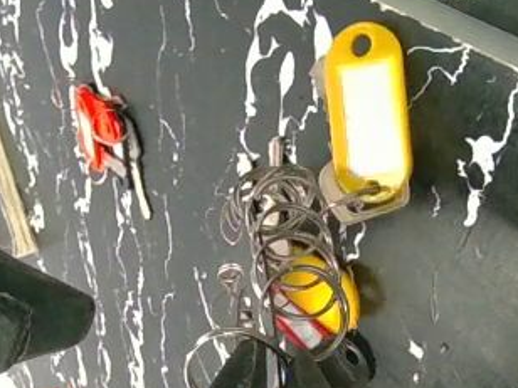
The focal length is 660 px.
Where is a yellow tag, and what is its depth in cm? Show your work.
Pixel: (365, 59)
Edges: (360, 24), (375, 202)
Apparent span = sqrt((375 - 360)^2 + (202 - 24)^2) = 179 px
True span ≈ 4.7 cm
Depth = focal length * true span / apparent span = 660 * 4.7 / 179 = 17.3 cm
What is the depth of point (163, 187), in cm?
32.0
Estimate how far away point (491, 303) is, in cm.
18.3
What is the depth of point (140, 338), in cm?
42.5
